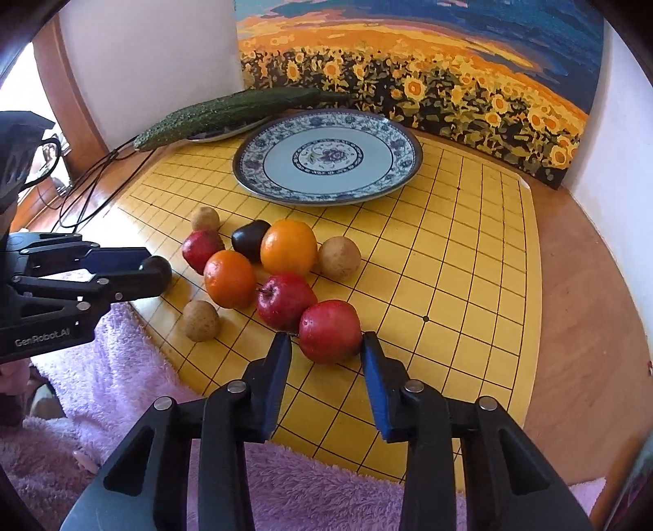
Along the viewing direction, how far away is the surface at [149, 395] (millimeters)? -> 97 mm
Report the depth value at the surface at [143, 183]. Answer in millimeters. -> 248 mm
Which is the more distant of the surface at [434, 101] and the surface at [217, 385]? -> the surface at [434, 101]
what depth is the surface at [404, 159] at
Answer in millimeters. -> 204 mm
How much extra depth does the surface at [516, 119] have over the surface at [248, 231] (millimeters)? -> 30 mm
